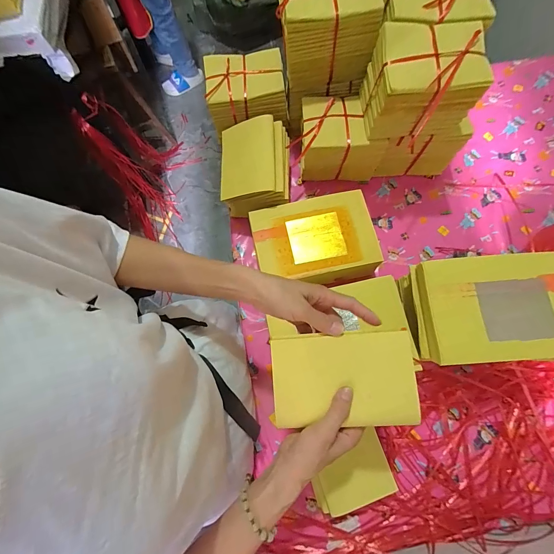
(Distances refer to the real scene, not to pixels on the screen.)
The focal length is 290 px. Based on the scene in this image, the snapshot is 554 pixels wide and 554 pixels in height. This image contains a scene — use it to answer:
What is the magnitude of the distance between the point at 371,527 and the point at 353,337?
15.28 inches

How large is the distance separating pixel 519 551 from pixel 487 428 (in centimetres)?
17.4

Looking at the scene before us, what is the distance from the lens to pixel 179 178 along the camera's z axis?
1.556 meters

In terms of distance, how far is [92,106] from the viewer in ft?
3.120

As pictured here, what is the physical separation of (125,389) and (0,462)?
0.076 meters

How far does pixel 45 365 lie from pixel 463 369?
643 millimetres

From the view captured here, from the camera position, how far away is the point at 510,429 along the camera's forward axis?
535 millimetres

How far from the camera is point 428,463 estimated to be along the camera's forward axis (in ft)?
1.736

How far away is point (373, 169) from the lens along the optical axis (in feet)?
2.101

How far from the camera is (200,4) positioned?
165.0 cm

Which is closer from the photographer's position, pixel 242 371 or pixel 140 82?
pixel 242 371

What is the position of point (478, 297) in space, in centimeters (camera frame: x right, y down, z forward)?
(30.7, 3.1, 45.0)

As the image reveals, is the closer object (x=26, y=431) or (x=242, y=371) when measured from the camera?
(x=26, y=431)

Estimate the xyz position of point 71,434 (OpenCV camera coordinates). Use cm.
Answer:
(-11.8, 9.0, 16.9)

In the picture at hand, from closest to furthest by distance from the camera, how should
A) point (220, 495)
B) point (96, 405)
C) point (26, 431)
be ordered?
1. point (26, 431)
2. point (96, 405)
3. point (220, 495)

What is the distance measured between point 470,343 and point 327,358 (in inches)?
9.59

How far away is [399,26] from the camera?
0.467m

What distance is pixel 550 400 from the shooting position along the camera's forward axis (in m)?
0.548

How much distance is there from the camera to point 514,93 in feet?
2.385

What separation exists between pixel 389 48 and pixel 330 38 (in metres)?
0.100

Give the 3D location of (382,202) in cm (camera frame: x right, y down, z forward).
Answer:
(24.1, -17.0, 67.2)

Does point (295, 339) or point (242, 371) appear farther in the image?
point (242, 371)

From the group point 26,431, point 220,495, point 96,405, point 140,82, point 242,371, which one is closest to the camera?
point 26,431
